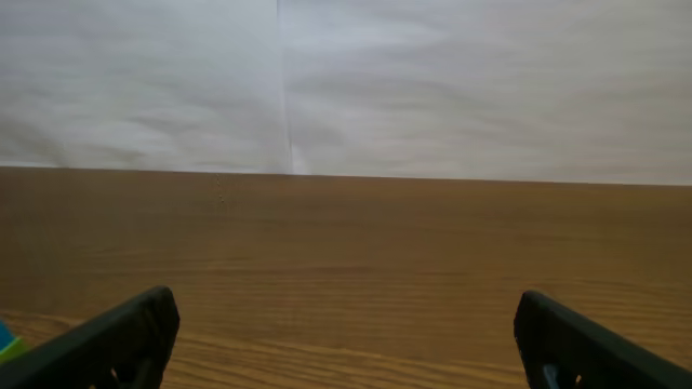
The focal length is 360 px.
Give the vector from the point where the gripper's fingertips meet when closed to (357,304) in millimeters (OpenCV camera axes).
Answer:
(13, 81, 272)

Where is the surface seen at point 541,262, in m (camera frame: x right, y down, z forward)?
(0.233, 0.075, 0.417)

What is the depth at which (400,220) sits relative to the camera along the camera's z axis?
51.2 cm

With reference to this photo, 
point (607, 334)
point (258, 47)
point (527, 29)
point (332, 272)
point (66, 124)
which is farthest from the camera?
point (66, 124)

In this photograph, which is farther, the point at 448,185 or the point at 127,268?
the point at 448,185

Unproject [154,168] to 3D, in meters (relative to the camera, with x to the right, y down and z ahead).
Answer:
(-0.397, -0.063, 0.736)

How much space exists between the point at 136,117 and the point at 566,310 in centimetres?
77.8

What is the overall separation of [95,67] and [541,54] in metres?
0.76

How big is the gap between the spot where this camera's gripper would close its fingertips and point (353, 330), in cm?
26.0

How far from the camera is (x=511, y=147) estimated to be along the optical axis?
1.912 feet

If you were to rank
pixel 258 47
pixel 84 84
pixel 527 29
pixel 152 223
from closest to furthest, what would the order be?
pixel 527 29 < pixel 152 223 < pixel 258 47 < pixel 84 84

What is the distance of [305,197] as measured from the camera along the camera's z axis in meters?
0.59

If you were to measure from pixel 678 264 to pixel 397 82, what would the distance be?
1.406ft

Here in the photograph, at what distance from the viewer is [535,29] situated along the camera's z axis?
0.50 m

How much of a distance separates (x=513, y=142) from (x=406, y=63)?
0.22m

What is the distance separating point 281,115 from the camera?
24.81 inches

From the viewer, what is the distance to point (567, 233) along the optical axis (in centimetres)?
46.5

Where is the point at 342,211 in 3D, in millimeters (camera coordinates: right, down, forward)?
(-3, 20, 546)

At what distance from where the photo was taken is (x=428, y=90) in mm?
564

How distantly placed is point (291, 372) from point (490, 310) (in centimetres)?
20.2

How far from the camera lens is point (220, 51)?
0.60m

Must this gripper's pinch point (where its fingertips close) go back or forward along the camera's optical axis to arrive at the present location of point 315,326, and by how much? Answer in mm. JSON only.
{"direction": "forward", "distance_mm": 246}

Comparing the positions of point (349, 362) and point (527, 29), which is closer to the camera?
point (349, 362)

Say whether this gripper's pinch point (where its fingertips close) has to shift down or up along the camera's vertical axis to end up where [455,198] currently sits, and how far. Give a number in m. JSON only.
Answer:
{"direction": "up", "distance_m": 0.031}

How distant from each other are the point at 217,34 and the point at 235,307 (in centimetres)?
45.0

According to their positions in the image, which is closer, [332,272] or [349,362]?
[349,362]

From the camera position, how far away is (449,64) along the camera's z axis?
0.54 meters
